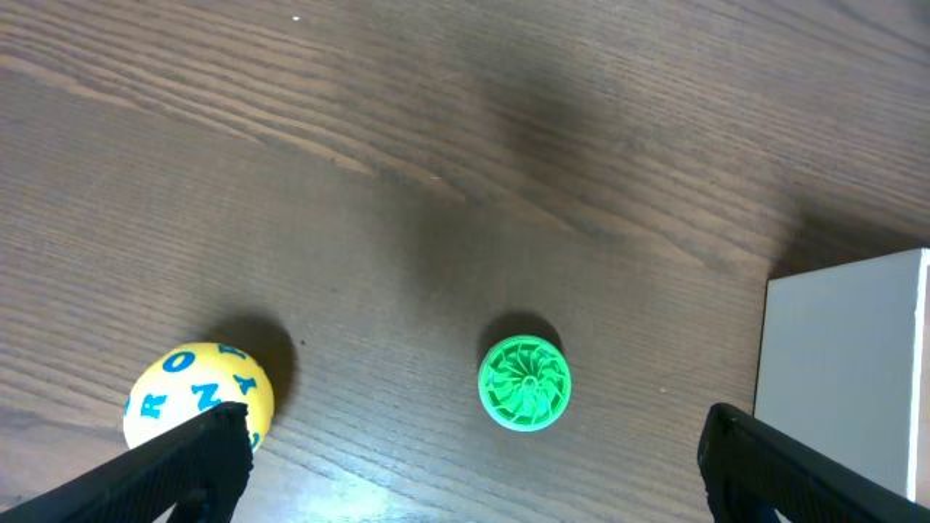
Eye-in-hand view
Q1. When the green disc is moved to the yellow ball, does it go right or left in the photo?
A. left
B. right
A1. A

Q2. Is a gripper opening of 4.6 inches too small to fit around the green disc?
A. No
B. Yes
A2. A

